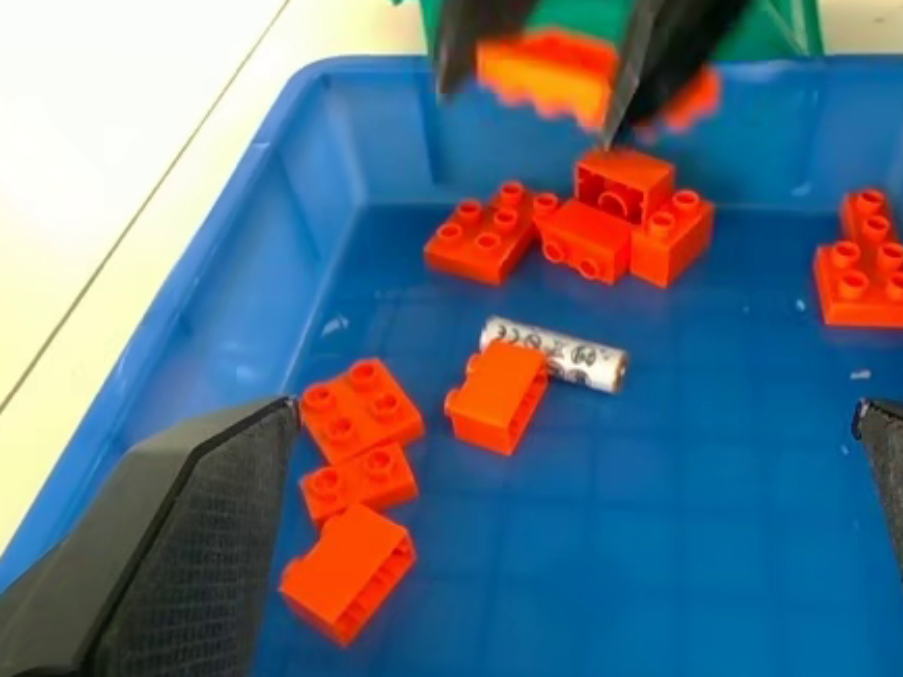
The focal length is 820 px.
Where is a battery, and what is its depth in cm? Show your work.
Location: (555, 354)
Endpoints: (480, 335), (622, 373)
Size in pixels = sqrt((622 - 480)^2 + (373 - 335)^2) = 147 px
Real size ≈ 4.7 cm
Depth = focal length * real size / size in pixels = 820 * 4.7 / 147 = 26.2 cm
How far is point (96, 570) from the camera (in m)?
0.06
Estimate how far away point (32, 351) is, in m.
0.29
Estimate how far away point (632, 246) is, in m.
0.28
